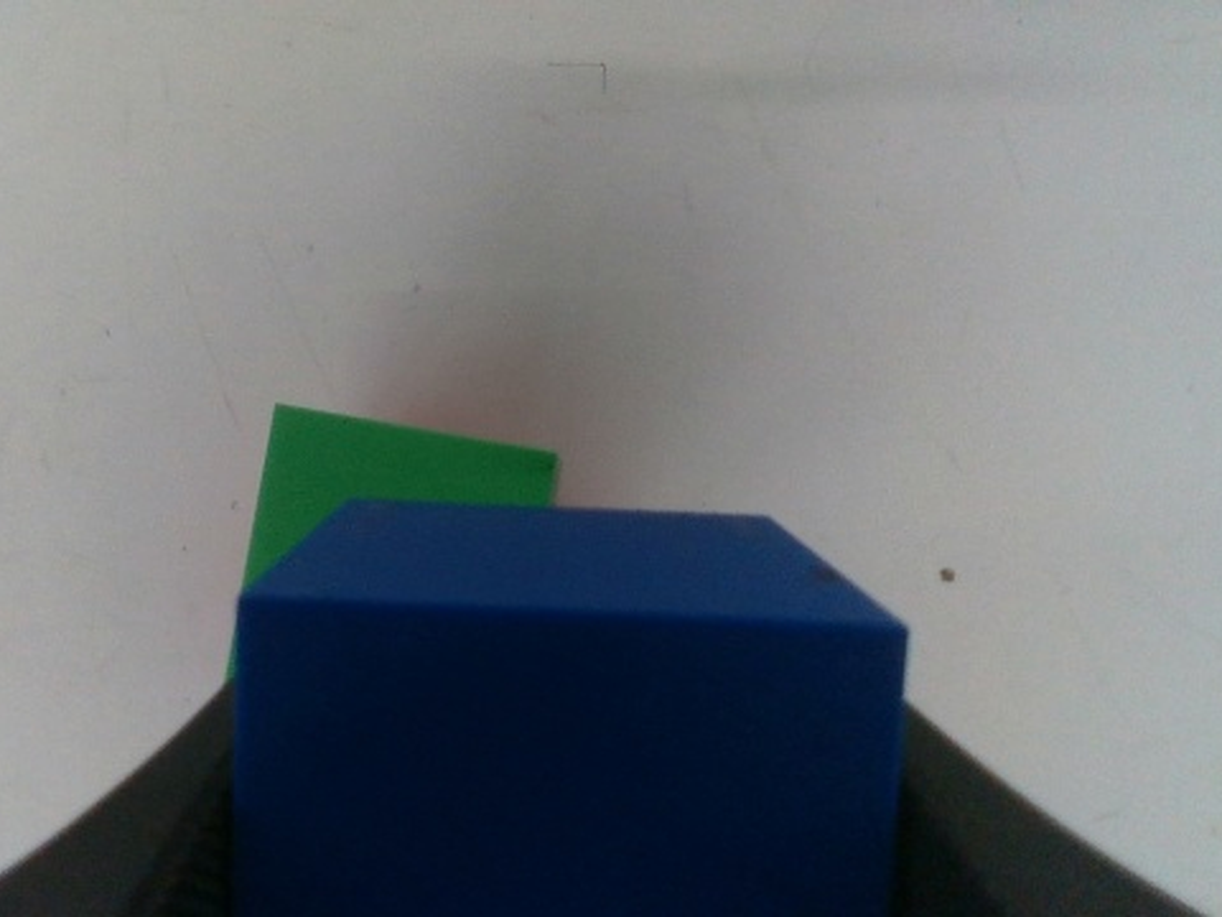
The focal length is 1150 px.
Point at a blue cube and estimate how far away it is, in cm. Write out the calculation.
Pixel: (571, 696)
Edges: (238, 709), (902, 709)
Apparent size = 902 − 238 = 664 px
Physical size ≈ 5.6 cm
Distance = focal length × physical size / apparent size = 1150 × 5.6 / 664 = 9.7 cm
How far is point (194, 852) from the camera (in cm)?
8.7
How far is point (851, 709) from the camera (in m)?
0.096
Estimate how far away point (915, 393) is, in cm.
28.9
